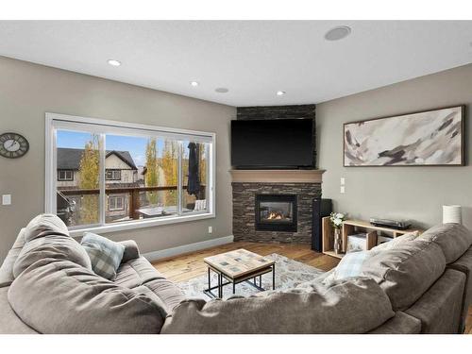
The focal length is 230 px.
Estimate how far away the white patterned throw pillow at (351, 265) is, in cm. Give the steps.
Endpoints: (334, 278), (368, 251)
Physical size: about 30.4 cm
Apparent size = sqrt((368 - 334)^2 + (278 - 251)^2) = 43 px
Distance = focal length * physical size / apparent size = 230 * 30.4 / 43 = 162.6 cm
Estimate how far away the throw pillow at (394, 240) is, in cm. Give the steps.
Endpoints: (370, 251), (419, 232)
Physical size: about 41.1 cm
Apparent size = sqrt((419 - 370)^2 + (251 - 232)^2) = 53 px
Distance = focal length * physical size / apparent size = 230 * 41.1 / 53 = 178.4 cm
